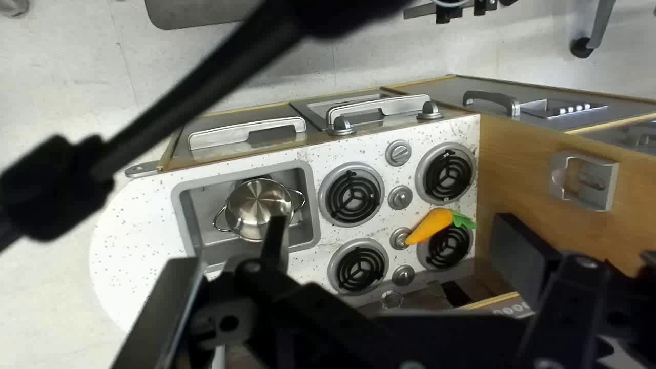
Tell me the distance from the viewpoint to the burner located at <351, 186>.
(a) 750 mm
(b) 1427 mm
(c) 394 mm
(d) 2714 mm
(a) 750 mm

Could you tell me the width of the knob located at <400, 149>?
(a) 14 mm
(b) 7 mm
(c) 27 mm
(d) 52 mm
(d) 52 mm

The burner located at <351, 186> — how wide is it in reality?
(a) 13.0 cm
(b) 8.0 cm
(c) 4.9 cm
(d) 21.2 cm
(a) 13.0 cm

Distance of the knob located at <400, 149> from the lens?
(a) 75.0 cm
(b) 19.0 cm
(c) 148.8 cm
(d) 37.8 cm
(a) 75.0 cm

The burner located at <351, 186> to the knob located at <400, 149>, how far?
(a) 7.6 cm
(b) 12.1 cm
(b) 12.1 cm

